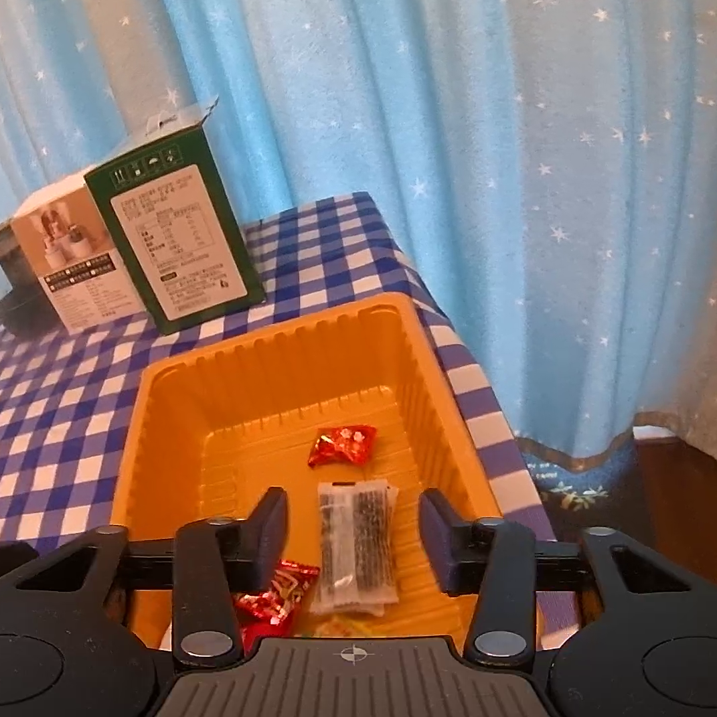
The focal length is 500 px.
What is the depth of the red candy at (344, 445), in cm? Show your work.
True span ≈ 4.3 cm
Opposite edges: (311, 447), (373, 444)
Span in pixels = √((373 - 311)² + (447 - 444)²) = 62 px
Depth = focal length · true span / span in pixels = 500 · 4.3 / 62 = 34.7 cm
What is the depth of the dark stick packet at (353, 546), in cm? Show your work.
True span ≈ 4.0 cm
Opposite edges: (321, 546), (391, 547)
Span in pixels = √((391 - 321)² + (547 - 546)²) = 70 px
Depth = focal length · true span / span in pixels = 500 · 4.0 / 70 = 28.6 cm
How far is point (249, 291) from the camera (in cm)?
51.5
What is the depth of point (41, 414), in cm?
47.7
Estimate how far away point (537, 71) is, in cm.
56.5
